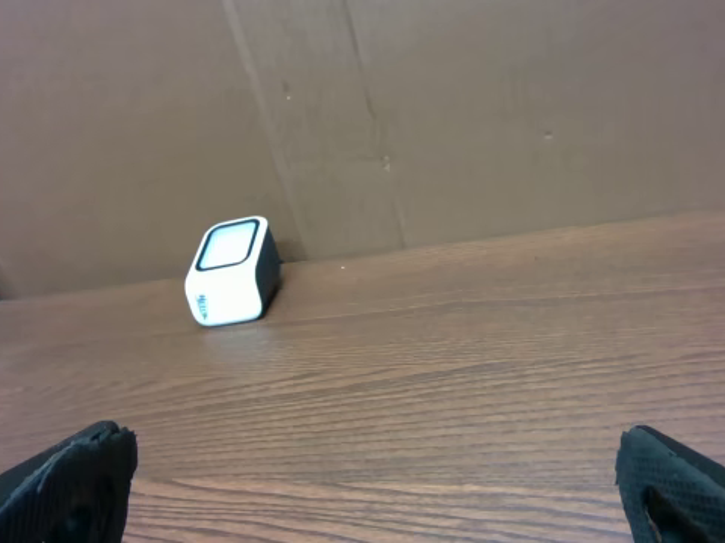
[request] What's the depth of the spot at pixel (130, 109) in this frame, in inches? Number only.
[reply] 26.7
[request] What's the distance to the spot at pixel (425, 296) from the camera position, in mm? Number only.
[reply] 523
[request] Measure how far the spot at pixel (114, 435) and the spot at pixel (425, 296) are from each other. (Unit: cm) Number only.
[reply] 44.7
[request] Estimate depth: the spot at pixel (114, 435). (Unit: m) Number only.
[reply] 0.091
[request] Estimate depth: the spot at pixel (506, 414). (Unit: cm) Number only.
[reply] 34.2
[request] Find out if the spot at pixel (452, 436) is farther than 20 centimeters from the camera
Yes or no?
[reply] Yes.
